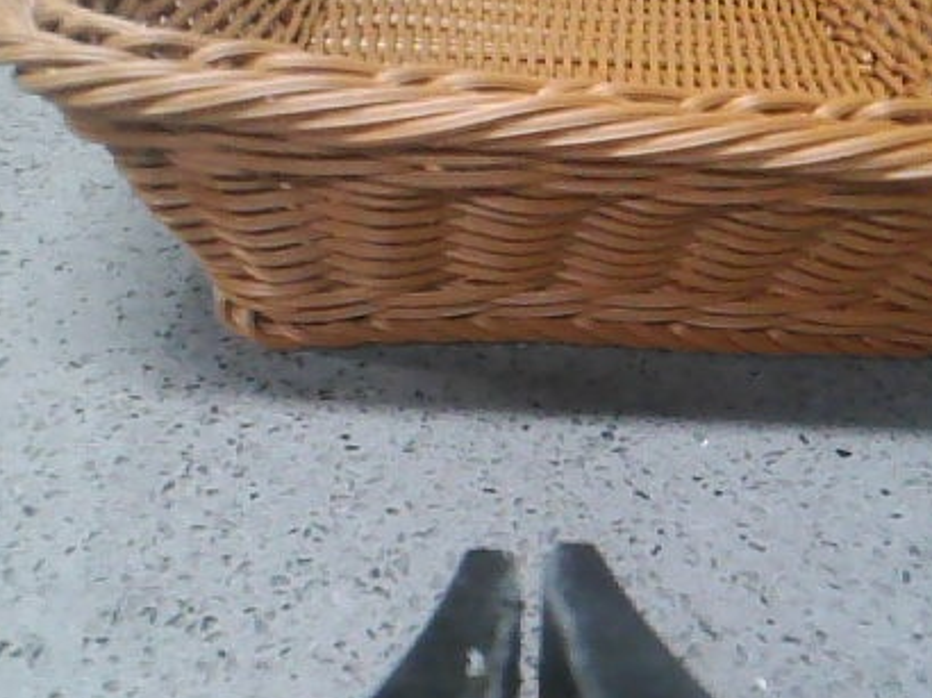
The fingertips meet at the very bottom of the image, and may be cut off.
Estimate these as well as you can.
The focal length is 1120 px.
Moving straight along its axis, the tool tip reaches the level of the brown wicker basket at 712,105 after 3.3 inches.
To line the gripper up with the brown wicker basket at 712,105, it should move 1.2 inches to the right and 1.9 inches up.
